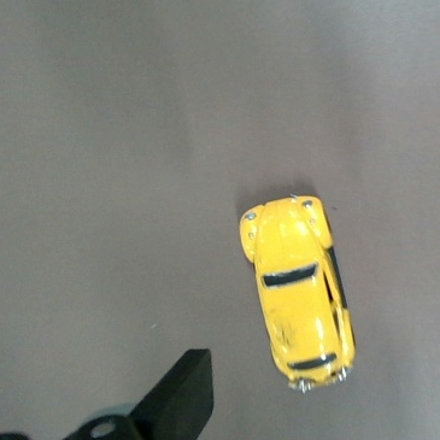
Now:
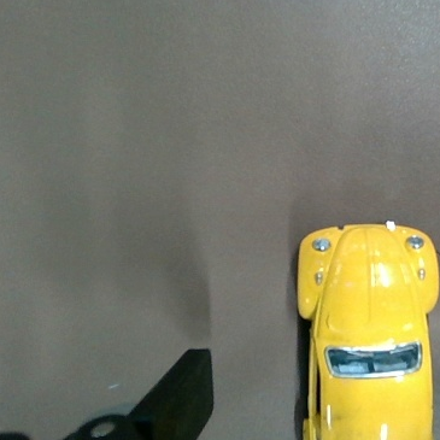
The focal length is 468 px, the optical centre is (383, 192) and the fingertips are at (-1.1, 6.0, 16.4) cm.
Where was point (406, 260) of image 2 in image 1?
[302, 216]
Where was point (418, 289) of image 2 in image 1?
[312, 232]
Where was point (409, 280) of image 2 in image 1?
[305, 227]
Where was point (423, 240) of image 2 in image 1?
[313, 201]
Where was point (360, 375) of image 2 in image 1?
[282, 286]
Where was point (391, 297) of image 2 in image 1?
[294, 239]
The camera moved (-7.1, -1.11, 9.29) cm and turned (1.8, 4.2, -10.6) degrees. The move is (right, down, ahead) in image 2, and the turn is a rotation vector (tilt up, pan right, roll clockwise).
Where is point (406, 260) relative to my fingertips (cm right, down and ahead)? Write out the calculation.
Match in image 1: (302, 216)
Lens distortion: small
Corrected for the turn = (302, 216) rotated by (-1.8, -4.2, 10.6) degrees = (262, 212)
Disparity in x = 262 - 406 = -144 px
Pixels from centre = 262 - 383 = -121 px
Depth = (focal length · move right - pixels from centre · move ahead) / disparity = (468 · (-7.1) - (-121) · 9.29) / (-144) = (-3322.8 - (-1124.09)) / (-144) = -2198.71 / (-144) = 15.3 cm
Right of the camera = (x - centre x) · depth / focal length = (406 - 383) · 15.3 / 468 = 0.8 cm
Down from the camera = (y - centre y) · depth / focal length = (260 - 192) · 15.3 / 468 = 2.2 cm
Offset = (right, down, depth) - fingertips = (0.8, 2.2, 15.3) - (-1.1, 6.0, 16.4) = (1.9, -3.8, -1.1) cm
Is that point where the fingertips would close? no
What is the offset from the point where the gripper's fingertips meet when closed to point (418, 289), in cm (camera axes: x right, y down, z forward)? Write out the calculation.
Match in image 1: (312, 232)
Lens distortion: small
Corrected for the turn = (312, 232) rotated by (-1.8, -4.2, 10.6) degrees = (269, 230)
Disparity in x = 269 - 418 = -149 px
Pixels from centre = 269 - 383 = -114 px
Depth = (focal length · move right - pixels from centre · move ahead) / disparity = (468 · (-7.1) - (-114) · 9.29) / (-149) = (-3322.8 - (-1059.06)) / (-149) = -2263.74 / (-149) = 15.2 cm
Right of the camera = (x - centre x) · depth / focal length = (418 - 383) · 15.2 / 468 = 1.1 cm
Down from the camera = (y - centre y) · depth / focal length = (289 - 192) · 15.2 / 468 = 3.2 cm
Offset = (right, down, depth) - fingertips = (1.1, 3.2, 15.2) - (-1.1, 6.0, 16.4) = (2.2, -2.8, -1.2) cm
Is that point where the fingertips would close? no
